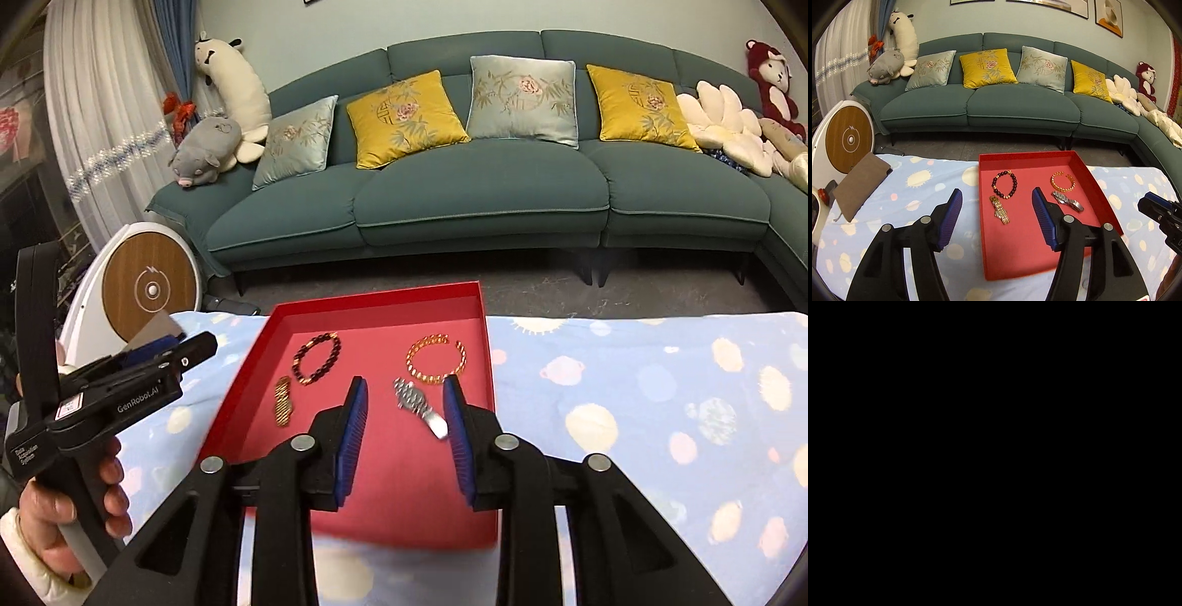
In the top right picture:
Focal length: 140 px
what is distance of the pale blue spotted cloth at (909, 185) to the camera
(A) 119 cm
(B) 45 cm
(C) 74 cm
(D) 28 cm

(D)

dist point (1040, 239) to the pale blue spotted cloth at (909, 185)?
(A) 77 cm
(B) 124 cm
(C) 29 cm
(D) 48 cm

(C)

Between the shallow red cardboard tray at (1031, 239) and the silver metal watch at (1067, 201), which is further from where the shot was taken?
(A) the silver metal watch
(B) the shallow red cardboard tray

(A)

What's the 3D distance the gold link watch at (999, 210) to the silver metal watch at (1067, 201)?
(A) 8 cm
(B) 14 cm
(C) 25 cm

(B)

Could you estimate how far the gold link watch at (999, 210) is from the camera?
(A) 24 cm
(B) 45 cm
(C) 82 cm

(A)

